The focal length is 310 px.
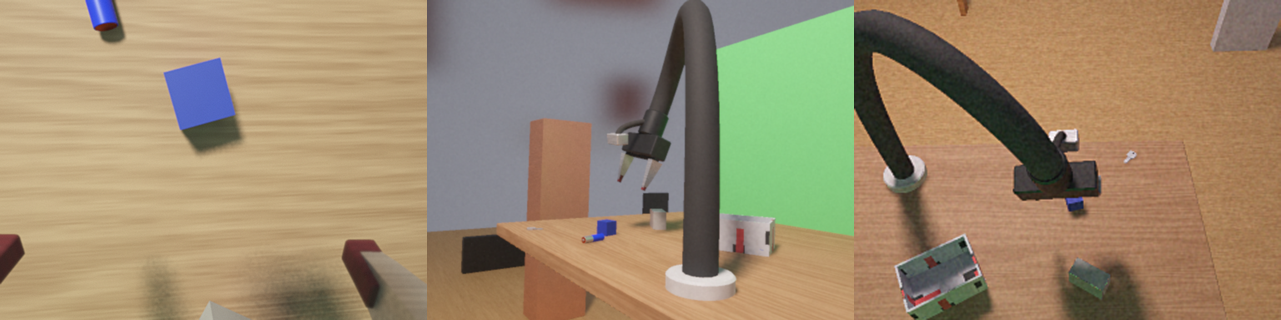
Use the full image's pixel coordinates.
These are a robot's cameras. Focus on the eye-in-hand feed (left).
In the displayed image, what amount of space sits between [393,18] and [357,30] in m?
0.03

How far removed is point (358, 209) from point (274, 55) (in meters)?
0.12

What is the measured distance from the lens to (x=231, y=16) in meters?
0.19

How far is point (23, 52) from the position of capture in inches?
7.24

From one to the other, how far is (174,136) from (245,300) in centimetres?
12.4

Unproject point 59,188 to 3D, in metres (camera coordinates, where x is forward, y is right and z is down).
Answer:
(0.195, -0.096, 0.018)

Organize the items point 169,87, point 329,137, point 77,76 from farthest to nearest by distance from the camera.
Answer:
point 329,137 → point 77,76 → point 169,87

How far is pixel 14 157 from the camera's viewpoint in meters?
0.19

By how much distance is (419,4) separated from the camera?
207mm

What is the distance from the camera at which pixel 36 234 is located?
197mm

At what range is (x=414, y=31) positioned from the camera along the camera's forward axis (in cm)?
20.9

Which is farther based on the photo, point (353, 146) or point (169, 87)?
point (353, 146)

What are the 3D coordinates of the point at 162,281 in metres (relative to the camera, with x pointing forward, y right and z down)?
(0.210, -0.035, 0.081)

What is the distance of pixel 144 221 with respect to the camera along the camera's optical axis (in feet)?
0.67

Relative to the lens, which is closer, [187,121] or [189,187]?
[187,121]

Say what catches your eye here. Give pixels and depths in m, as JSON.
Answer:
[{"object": "block", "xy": [199, 93], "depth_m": 0.167}]

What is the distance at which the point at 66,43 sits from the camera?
0.19 metres

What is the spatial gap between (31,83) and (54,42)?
0.091 feet
